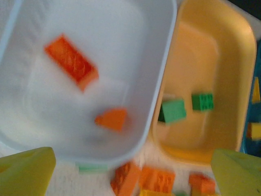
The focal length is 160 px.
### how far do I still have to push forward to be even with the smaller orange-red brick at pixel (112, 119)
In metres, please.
0.102 metres

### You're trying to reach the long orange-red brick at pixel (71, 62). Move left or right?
left

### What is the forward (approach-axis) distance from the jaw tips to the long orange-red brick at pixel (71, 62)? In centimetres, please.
12.1 centimetres

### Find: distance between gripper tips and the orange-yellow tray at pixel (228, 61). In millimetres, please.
293 millimetres

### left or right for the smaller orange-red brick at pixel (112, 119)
left

